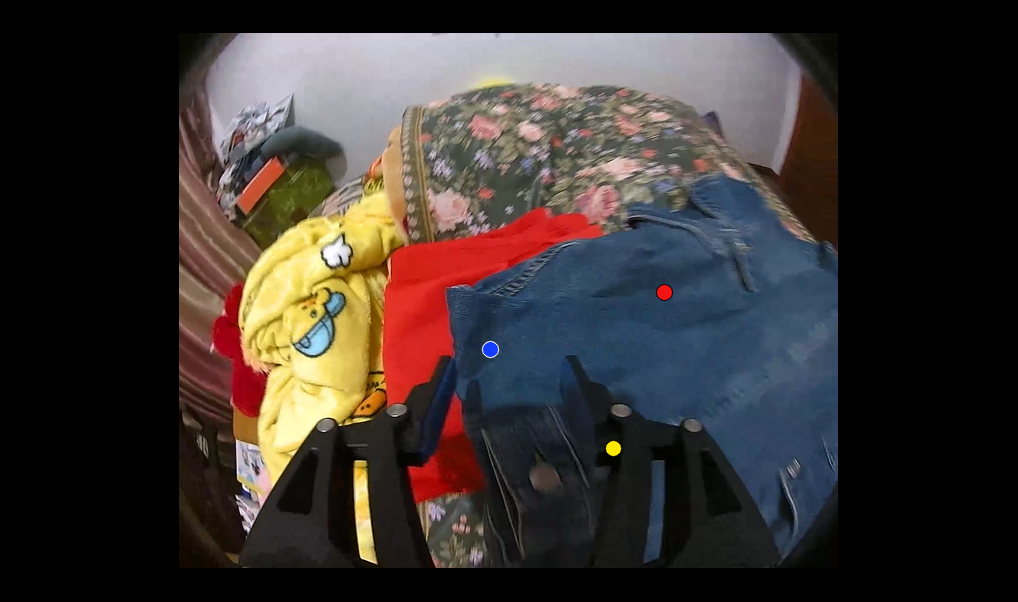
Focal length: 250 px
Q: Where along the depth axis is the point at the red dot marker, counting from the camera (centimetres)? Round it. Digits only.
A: 15
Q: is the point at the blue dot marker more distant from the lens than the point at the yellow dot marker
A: Yep
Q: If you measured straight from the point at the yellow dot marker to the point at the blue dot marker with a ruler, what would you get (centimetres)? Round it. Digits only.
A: 11
